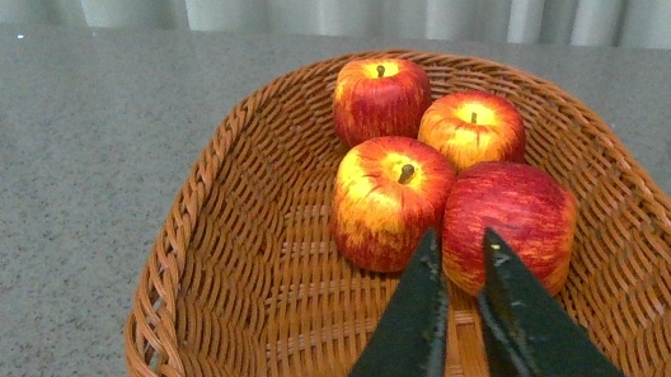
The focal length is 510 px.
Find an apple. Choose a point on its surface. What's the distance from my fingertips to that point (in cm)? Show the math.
Where the fingertips would meet: pixel (455, 219), depth ≈ 10.2 cm
Apple: pixel (394, 178), depth ≈ 26.8 cm
Forward = object depth - fingertip depth = 26.8 - 10.2 = 16.6 cm
Right of the fingertips ≈ -1.5 cm
Down from the fingertips ≈ 0.8 cm
Total distance = √(forward² + right² + down²) = √(16.6² + (-1.5)² + 0.8²) = 16.7 cm
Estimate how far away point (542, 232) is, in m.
0.22
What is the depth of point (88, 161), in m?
0.38
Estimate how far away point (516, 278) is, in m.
0.08
